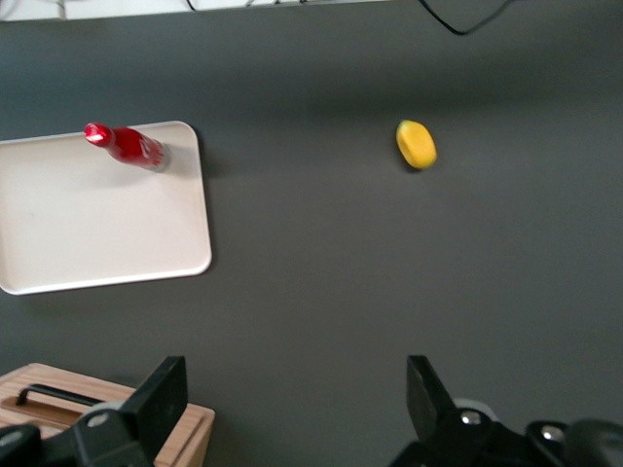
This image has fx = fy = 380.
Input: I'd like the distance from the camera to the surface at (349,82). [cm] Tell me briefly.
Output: I'd estimate 65.4cm.
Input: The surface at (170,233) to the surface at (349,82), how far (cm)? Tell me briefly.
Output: Somewhere around 40.9cm.
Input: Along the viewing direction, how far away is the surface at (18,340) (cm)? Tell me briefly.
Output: Looks like 64.6cm.
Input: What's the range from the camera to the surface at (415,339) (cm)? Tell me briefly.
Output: About 66.7cm.
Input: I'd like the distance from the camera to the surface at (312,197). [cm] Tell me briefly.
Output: About 65.6cm from the camera.
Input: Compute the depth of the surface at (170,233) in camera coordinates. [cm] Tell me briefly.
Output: Looks like 64.9cm.
